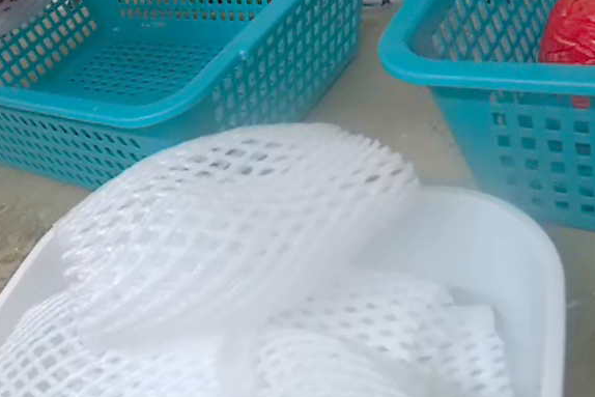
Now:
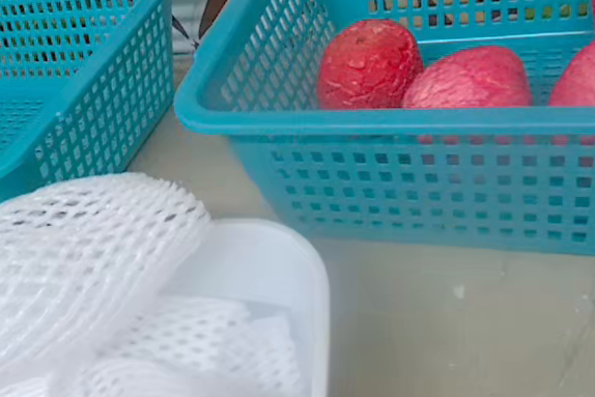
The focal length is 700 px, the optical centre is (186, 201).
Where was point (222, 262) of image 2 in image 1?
[427, 236]
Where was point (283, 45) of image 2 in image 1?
out of view
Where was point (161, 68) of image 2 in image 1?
[349, 17]
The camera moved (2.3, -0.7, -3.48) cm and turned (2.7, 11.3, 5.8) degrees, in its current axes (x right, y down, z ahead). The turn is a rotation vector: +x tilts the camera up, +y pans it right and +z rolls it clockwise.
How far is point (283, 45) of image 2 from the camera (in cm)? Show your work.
Match in image 1: out of view, so can't triangulate
Depth by eye: about 45.7 cm
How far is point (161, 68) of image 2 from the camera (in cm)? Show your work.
Match in image 1: (349, 17)
Lens distortion: small, but non-square pixels can throw off triangulation
Depth by eye: about 53.3 cm
